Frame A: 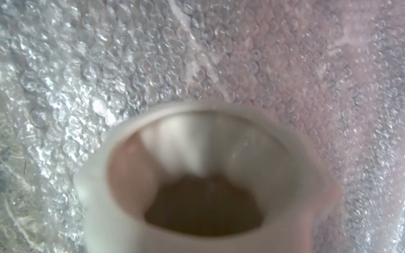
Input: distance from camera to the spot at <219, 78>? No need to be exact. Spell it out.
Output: Seventeen centimetres
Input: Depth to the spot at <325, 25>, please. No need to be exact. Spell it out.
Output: Twenty centimetres
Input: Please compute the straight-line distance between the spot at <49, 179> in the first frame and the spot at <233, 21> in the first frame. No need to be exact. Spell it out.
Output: Seventeen centimetres
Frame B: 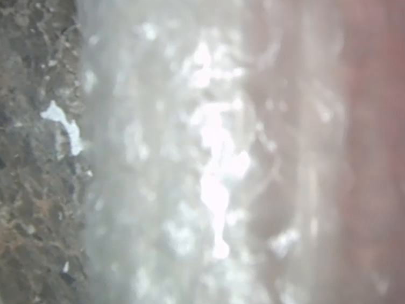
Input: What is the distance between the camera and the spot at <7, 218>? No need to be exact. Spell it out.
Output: Thirteen centimetres
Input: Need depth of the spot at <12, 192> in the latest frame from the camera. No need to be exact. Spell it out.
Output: Twelve centimetres
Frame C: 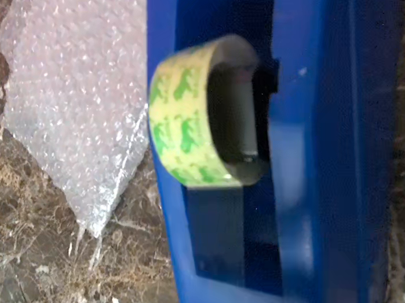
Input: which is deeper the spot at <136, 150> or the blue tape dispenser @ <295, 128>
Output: The spot at <136, 150>
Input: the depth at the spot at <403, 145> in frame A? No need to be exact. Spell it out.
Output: Twenty-five centimetres
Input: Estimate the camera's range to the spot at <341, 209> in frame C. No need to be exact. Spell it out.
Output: Ten centimetres
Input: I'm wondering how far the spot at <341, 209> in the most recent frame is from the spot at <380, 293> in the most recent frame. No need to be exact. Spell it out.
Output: Five centimetres
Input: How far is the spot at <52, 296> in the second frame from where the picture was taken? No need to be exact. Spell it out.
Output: Thirteen centimetres
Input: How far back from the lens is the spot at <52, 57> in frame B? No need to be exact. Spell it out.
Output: Eleven centimetres
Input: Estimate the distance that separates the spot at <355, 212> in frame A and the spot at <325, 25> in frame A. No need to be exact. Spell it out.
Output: Twenty centimetres
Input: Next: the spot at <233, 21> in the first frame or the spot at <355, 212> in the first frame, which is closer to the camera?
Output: The spot at <233, 21> in the first frame
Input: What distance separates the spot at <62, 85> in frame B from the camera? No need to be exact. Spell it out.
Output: Eleven centimetres
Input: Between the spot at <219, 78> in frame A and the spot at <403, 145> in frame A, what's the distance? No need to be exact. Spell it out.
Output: Twenty-six centimetres
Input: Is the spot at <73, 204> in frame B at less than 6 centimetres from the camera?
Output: No
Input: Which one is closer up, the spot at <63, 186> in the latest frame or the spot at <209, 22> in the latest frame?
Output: The spot at <209, 22> in the latest frame
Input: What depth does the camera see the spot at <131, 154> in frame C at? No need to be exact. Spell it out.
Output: Twenty centimetres
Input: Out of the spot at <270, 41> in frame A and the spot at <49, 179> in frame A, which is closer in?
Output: The spot at <49, 179> in frame A
